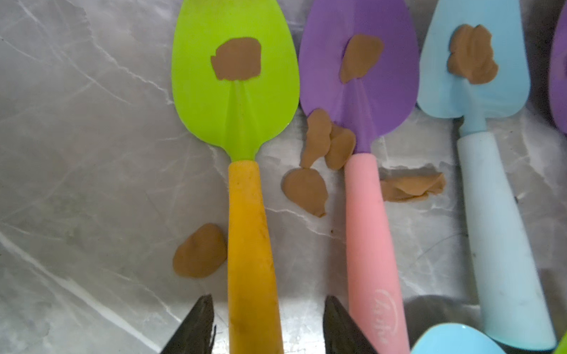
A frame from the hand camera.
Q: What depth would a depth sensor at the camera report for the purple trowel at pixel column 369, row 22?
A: Roughly 14.5 centimeters.
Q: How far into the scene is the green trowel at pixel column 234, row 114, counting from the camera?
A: The depth is 13.6 centimeters.
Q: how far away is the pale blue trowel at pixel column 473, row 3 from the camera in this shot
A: Maybe 14.9 centimeters.
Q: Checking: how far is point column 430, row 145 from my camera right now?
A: It's roughly 15.5 centimeters from the lens.
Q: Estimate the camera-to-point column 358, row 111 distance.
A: Roughly 14.4 centimeters from the viewpoint.
